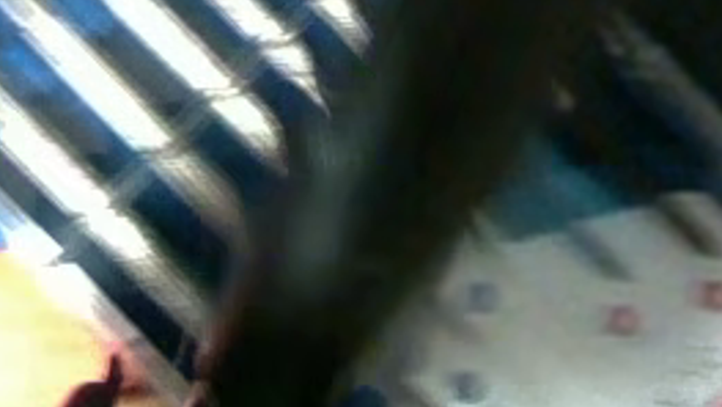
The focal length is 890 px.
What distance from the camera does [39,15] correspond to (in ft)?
0.356

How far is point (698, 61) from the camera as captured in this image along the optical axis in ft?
0.444

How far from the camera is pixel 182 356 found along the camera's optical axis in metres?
0.113

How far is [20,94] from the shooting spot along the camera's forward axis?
0.108m

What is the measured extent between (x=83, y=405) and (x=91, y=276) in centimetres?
2.9

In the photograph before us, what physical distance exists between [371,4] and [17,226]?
0.177 feet

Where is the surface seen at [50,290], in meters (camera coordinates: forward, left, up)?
(0.112, 0.040, -0.011)

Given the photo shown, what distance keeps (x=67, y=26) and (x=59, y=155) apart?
0.055 feet

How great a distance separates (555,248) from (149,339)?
53mm

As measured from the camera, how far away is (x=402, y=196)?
0.370 feet

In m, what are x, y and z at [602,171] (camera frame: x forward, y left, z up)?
(0.123, -0.030, 0.004)

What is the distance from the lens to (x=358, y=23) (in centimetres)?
11.4

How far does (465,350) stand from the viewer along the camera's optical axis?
0.118 metres

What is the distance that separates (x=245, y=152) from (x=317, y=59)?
0.015 m

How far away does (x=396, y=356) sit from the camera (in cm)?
11.6

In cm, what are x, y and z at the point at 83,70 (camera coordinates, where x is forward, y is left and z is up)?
(10.8, 3.5, 1.7)

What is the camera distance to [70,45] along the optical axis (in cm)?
10.8
